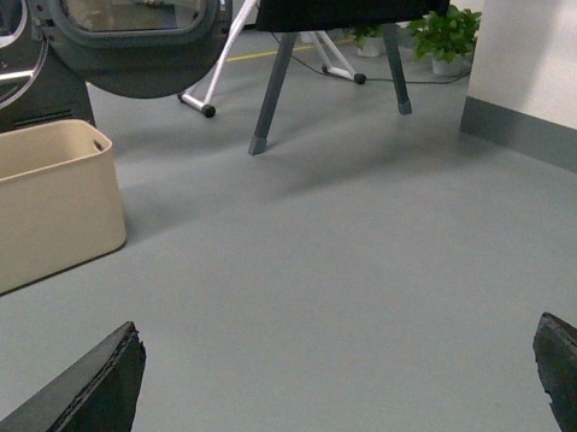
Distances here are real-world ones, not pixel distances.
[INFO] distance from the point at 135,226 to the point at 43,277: 244 millimeters
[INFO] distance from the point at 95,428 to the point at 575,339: 87 millimeters
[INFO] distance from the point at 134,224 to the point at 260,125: 510 millimeters
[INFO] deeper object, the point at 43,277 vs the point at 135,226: the point at 135,226
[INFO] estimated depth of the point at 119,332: 96 millimeters
